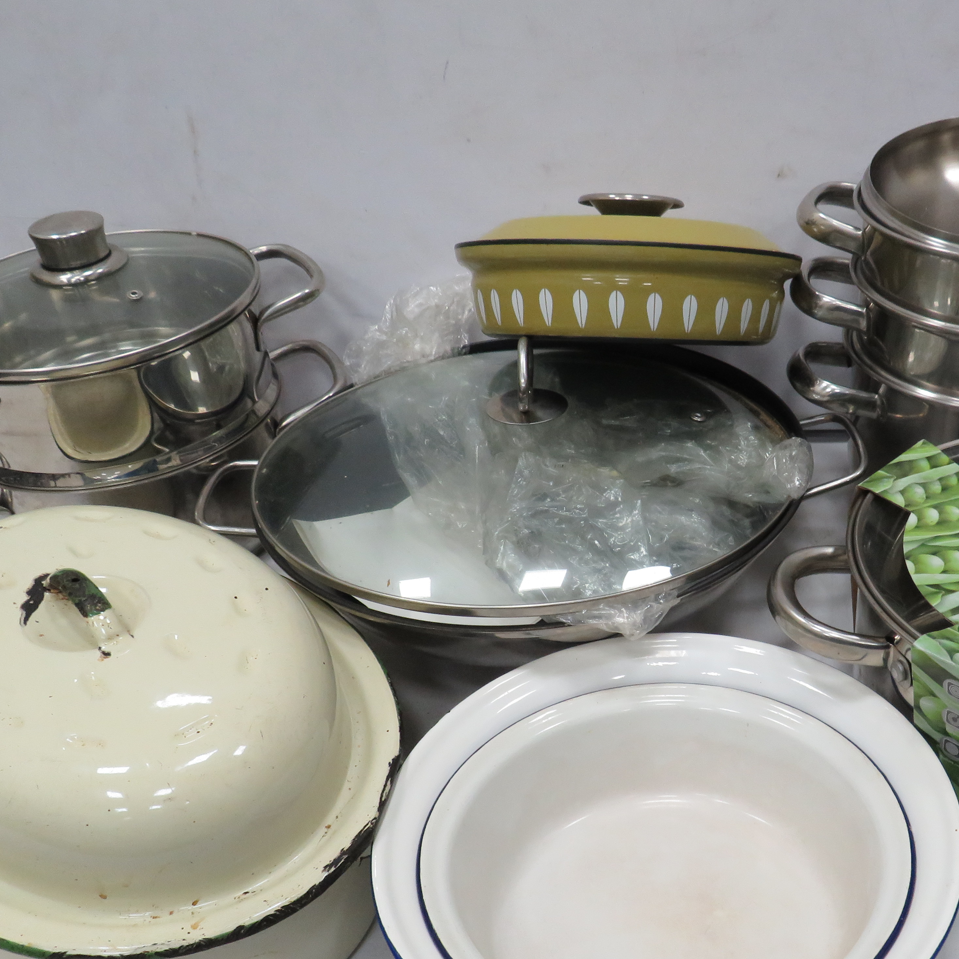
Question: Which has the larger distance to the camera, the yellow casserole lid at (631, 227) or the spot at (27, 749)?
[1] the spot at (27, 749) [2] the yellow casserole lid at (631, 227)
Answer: 2

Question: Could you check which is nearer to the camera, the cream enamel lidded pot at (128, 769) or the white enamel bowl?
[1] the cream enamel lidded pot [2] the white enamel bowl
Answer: 1

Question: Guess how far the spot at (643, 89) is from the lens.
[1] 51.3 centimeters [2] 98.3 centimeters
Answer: 2

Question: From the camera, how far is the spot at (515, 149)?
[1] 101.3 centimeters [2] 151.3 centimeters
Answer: 1

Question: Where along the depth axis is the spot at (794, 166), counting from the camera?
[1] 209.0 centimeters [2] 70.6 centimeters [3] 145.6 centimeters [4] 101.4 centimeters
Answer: 4

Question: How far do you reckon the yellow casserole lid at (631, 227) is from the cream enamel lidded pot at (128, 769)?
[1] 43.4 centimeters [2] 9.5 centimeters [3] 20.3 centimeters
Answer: 1

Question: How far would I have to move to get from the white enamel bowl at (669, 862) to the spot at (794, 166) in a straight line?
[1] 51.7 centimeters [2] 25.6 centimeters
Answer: 1

